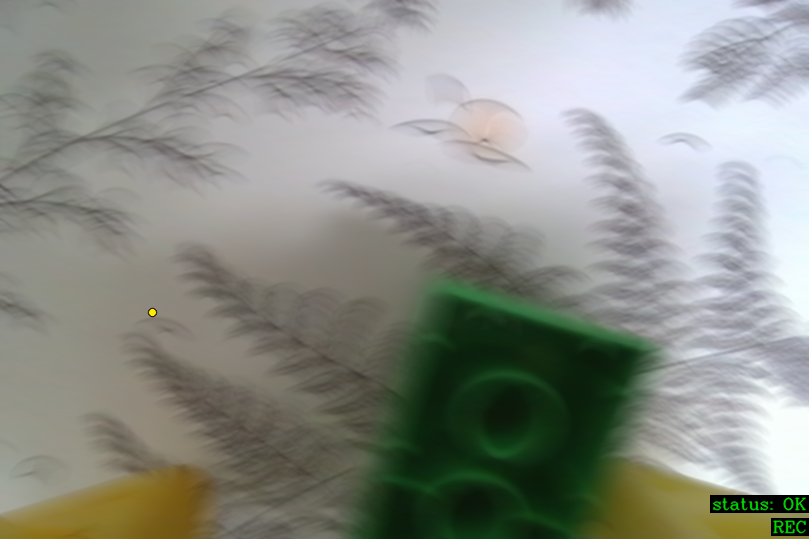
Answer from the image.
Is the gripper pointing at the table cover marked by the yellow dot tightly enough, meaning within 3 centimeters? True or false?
False
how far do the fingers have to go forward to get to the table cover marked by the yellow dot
1.6 centimeters
